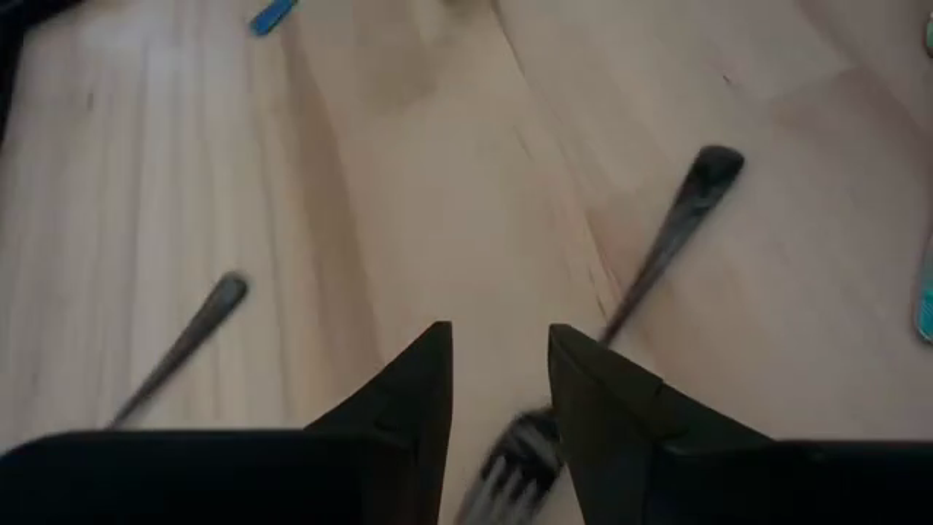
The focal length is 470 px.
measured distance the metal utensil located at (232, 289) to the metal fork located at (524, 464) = 7.1 inches
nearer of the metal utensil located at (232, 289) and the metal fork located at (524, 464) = the metal fork
